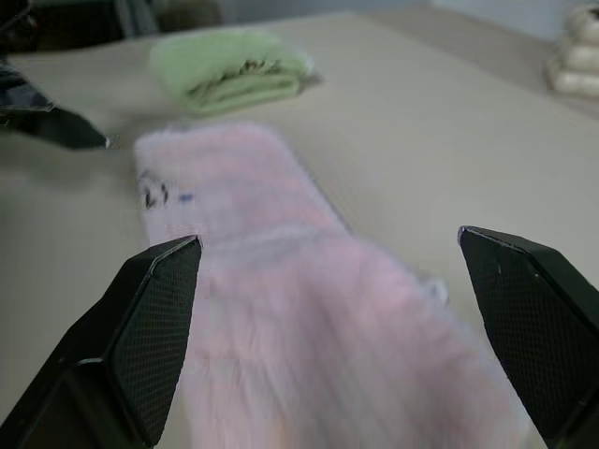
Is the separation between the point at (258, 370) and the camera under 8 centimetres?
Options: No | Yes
No
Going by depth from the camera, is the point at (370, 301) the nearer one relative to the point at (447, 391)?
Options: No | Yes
No
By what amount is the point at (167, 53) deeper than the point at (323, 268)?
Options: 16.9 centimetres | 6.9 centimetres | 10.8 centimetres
16.9 centimetres
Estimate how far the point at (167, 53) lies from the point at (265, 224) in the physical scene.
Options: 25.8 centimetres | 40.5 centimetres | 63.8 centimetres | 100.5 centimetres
25.8 centimetres
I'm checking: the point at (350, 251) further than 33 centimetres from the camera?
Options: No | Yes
No
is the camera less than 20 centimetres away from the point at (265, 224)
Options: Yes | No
No
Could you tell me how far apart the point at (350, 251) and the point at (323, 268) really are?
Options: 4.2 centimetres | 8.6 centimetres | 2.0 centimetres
2.0 centimetres
